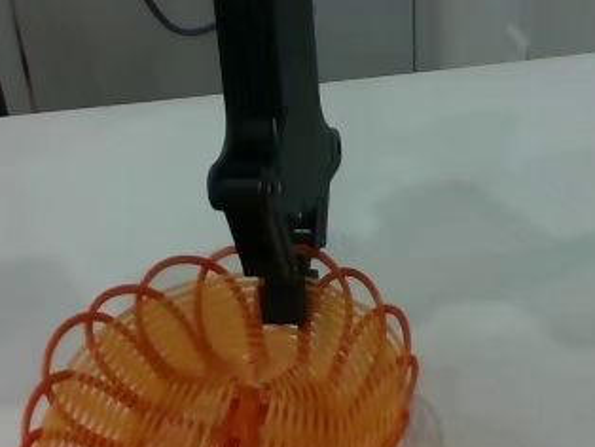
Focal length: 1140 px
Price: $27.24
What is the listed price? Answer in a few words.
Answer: It is $27.24.
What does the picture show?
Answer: A black gripper reaches over an orange woven basket with a looped rim on a white surface.
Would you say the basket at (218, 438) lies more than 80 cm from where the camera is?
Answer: nope
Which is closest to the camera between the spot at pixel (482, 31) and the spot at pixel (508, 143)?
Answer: the spot at pixel (508, 143)
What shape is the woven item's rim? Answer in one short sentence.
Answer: It is rounded, with a scalloped edge of loops.
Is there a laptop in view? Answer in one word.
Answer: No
